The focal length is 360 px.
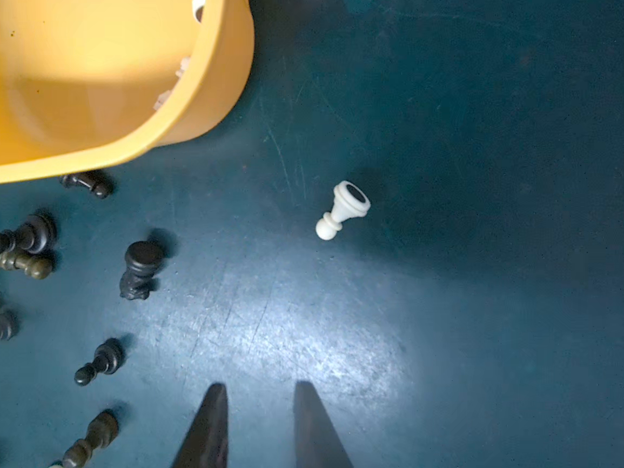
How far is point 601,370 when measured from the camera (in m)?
0.16

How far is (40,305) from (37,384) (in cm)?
4.8

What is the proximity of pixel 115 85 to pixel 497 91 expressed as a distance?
17.1 centimetres

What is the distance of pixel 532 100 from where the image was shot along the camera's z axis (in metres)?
0.15

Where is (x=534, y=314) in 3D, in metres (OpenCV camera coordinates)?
(0.085, 0.028, 0.164)

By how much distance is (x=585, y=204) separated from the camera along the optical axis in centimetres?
15.6

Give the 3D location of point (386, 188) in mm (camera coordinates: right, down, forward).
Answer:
(30, -19, 163)

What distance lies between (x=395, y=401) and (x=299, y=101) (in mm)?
131

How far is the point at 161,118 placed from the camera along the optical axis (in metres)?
0.10

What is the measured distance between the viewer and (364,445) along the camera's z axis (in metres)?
0.18

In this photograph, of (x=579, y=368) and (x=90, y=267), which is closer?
(x=579, y=368)

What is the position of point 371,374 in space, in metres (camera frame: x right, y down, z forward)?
(0.025, 0.058, 0.176)

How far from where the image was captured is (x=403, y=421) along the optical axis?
0.580 feet

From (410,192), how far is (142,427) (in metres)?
0.18

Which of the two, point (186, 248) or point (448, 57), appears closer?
point (448, 57)

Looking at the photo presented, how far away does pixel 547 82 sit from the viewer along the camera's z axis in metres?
0.15

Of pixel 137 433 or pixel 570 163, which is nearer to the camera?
pixel 570 163

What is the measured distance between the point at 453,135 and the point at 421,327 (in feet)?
0.25

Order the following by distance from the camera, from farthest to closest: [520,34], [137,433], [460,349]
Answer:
1. [137,433]
2. [460,349]
3. [520,34]

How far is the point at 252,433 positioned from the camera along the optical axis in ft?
0.62

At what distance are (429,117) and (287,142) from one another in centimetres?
5.9

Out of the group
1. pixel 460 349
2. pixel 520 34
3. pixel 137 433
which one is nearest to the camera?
pixel 520 34

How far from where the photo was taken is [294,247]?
0.563 ft
